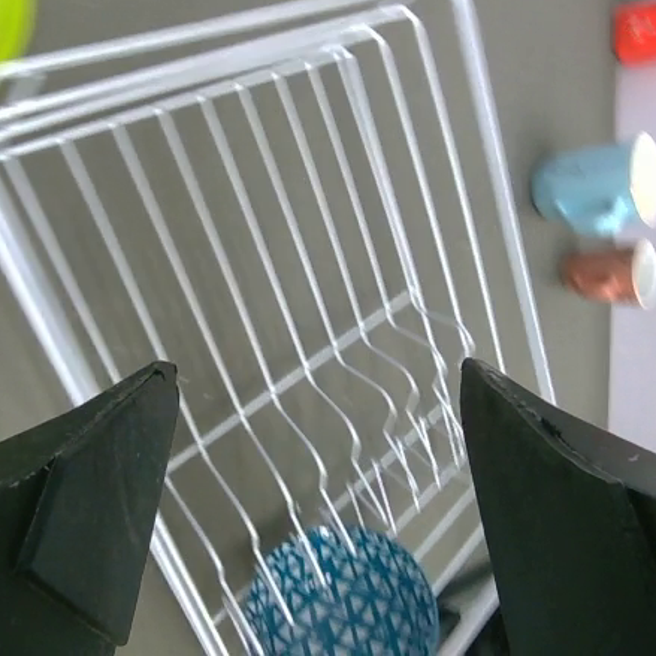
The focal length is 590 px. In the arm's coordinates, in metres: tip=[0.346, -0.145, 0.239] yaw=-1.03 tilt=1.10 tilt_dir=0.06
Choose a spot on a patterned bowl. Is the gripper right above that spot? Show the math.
Patterned bowl: at (375, 607)
Going straight down, the gripper lands at: (48, 345)
Error right in the image ≈ 0.183 m
Error up in the image ≈ -0.172 m
Image right, in the arm's axes = (cos(yaw), sin(yaw)) = (cos(-1.03), sin(-1.03)) = (0.515, -0.857)
Image up, in the arm's axes = (-sin(yaw), cos(yaw)) = (0.857, 0.515)
Move = error right × image right + error up × image up = 0.183 × (0.515, -0.857) + (-0.172) × (0.857, 0.515) = (-0.053, -0.245) m
New position = tip + move = (0.346, -0.145) + (-0.053, -0.245) = (0.293, -0.390) m
Distance to move = √((-0.053)² + (-0.245)²) = 0.251 m
Lined up (within 0.02 m)? 0.251 ≥ 0.02, so no
